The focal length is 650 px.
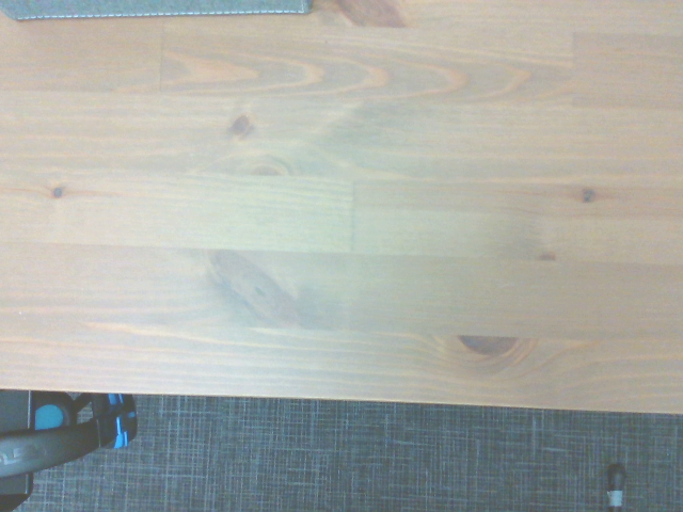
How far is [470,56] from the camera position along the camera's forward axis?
1.269ft

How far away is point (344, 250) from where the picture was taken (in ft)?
1.252

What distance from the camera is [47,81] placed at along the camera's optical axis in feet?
1.282

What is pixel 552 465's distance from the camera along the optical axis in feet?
3.592

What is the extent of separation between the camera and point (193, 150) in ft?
1.267

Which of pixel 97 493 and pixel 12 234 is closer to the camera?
pixel 12 234

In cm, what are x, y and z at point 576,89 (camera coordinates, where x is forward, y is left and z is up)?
(38.5, -13.8, 9.5)

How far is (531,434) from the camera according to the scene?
3.604 feet

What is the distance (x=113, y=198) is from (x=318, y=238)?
12.4 centimetres

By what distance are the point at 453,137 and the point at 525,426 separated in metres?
0.839

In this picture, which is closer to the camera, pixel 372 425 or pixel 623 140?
pixel 623 140

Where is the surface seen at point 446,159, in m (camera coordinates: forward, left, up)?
(0.384, -0.061, 0.054)

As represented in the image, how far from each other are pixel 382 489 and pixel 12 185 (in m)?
0.877

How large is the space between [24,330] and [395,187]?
23.4 centimetres

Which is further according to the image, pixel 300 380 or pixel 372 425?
pixel 372 425

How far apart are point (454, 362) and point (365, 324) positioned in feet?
0.182

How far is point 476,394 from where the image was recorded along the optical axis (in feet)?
1.231

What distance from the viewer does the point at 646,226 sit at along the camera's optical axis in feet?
1.247

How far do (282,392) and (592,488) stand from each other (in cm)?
90.4

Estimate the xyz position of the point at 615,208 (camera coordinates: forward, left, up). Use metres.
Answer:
(0.381, -0.159, 0.024)

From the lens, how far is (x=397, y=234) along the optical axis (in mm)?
382
